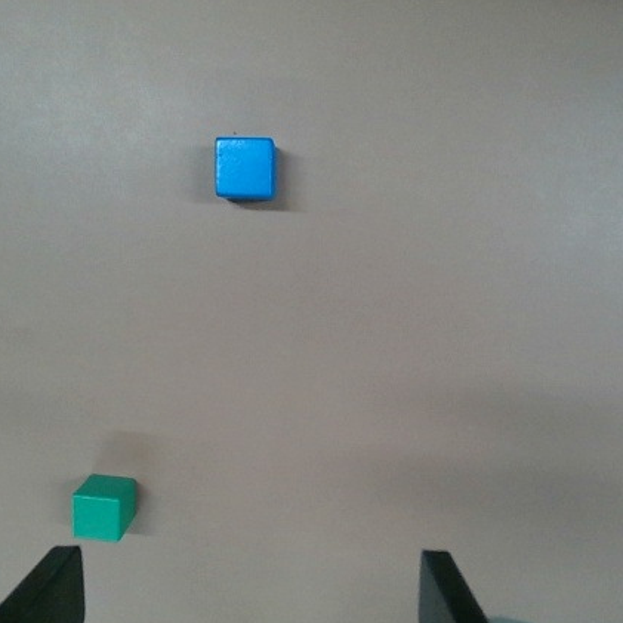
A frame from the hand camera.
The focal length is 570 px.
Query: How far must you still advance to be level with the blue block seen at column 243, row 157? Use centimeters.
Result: 35.4
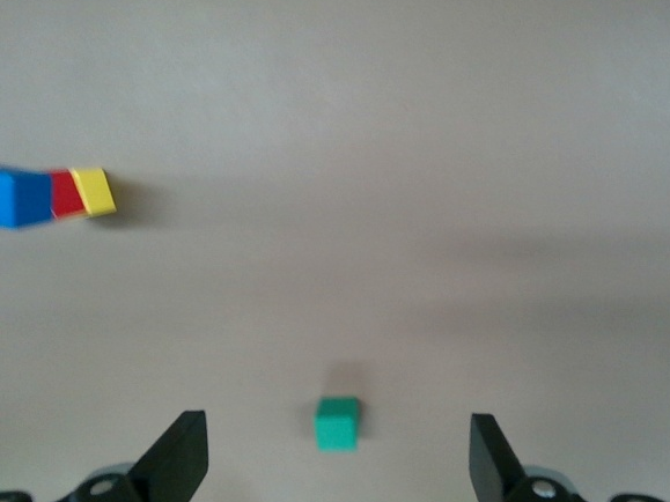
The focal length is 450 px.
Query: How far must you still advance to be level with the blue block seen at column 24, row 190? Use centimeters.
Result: 26.6
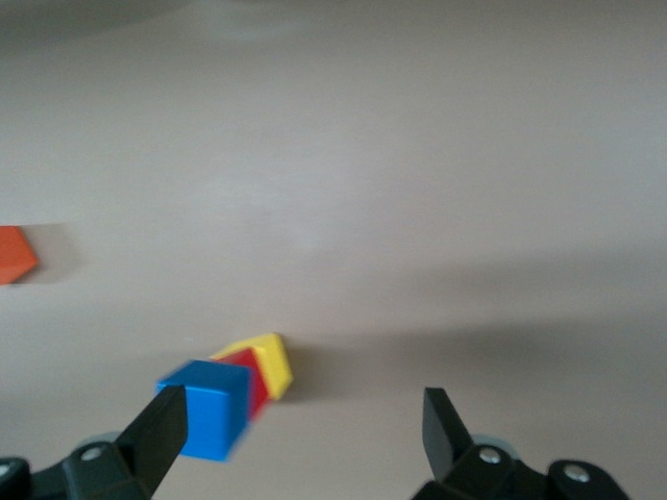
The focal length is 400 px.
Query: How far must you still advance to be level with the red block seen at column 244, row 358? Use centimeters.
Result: 15.8
